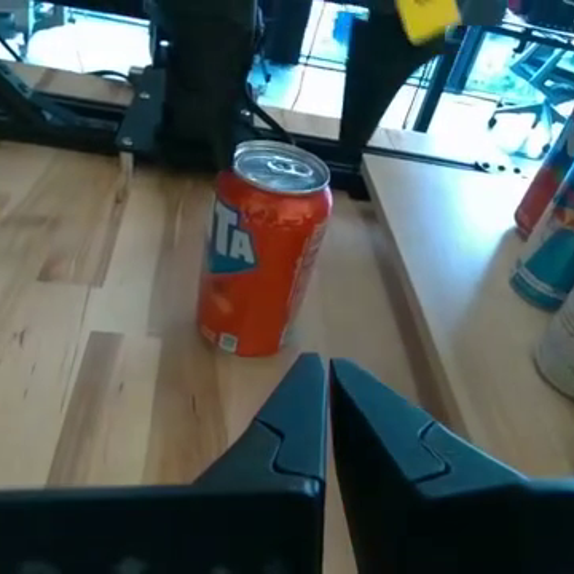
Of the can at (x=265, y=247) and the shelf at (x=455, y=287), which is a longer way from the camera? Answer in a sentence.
That's the shelf.
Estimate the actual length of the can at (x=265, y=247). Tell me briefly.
About 132 mm, I think.
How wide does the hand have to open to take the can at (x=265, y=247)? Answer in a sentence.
I'd estimate 58 mm.
